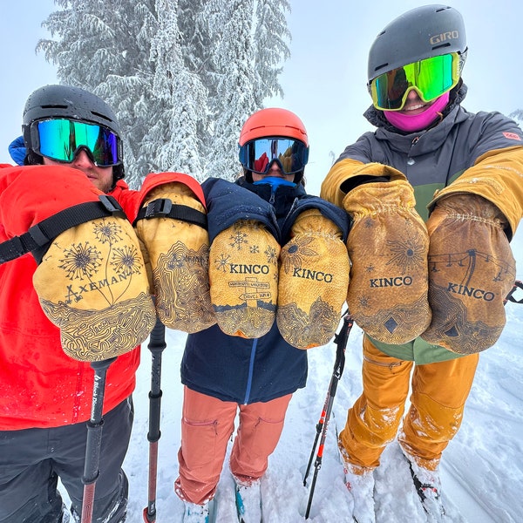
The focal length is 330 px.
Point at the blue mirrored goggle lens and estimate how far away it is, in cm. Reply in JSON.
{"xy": [75, 139], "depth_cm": 72.5}
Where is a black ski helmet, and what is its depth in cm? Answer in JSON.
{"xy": [71, 111], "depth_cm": 75.4}
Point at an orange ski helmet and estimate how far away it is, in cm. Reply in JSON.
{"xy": [273, 129], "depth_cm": 94.5}
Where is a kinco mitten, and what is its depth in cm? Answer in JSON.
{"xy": [388, 262], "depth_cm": 50.4}
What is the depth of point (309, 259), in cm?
51.5
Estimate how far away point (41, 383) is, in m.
0.656
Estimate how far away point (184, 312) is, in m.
0.517
